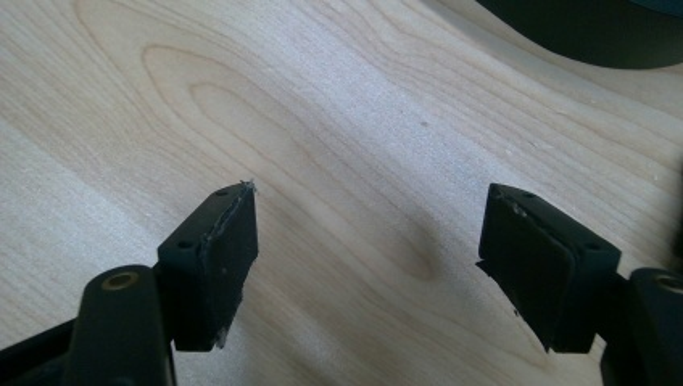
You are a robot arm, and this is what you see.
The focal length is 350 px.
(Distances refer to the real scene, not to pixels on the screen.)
[request] distance from the spot at pixel column 70, row 225 to the spot at pixel column 500, row 174? Answer in a sentence.
[reply] That's roughly 144 mm.
[request] Compute the depth of the spot at pixel column 350, row 209 in camera coordinates. Tell me briefly.
[reply] Depth: 117 mm.
[request] Are the camera and the spot at pixel column 440, row 198 less than 90 mm apart?
[reply] Nope
